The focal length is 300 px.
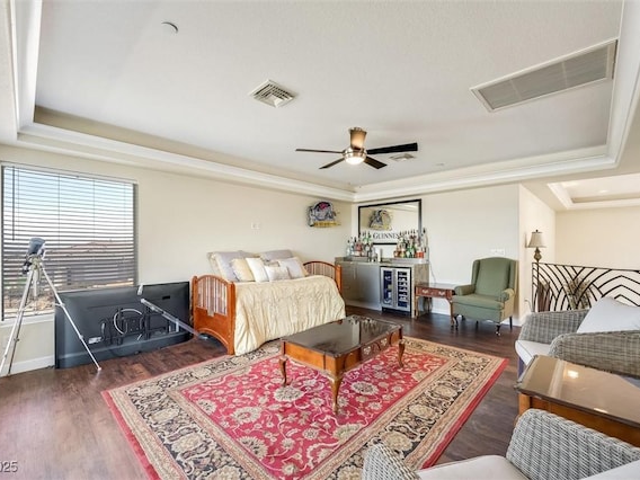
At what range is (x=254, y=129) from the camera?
3.26 meters

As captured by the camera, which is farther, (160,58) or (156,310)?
(156,310)

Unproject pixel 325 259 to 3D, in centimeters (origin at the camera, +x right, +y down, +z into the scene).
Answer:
(10, 42, 630)

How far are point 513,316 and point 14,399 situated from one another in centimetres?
602

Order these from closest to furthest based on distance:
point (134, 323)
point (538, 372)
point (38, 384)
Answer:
point (538, 372) → point (38, 384) → point (134, 323)

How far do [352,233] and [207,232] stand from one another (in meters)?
3.50

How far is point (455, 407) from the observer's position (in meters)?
2.29

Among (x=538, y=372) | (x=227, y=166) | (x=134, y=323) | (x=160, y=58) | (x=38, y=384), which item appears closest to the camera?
(x=538, y=372)

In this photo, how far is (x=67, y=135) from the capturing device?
2.88m

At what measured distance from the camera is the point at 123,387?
8.46 feet

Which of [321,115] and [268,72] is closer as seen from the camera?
[268,72]

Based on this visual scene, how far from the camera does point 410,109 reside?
2826mm

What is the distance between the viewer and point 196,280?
4.05 metres

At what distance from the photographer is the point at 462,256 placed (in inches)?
209

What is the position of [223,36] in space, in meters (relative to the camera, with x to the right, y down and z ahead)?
(-0.59, -1.24, 1.80)

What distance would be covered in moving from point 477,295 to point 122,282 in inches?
196

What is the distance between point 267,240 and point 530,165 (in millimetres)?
4167

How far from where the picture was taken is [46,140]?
9.31 ft

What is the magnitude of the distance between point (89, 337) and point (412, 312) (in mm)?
4490

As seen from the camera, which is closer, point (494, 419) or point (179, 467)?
point (179, 467)

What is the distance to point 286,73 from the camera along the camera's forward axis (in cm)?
222

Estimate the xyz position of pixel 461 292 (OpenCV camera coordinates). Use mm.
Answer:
(2144, 795, 4558)

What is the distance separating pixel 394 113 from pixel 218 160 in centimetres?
261
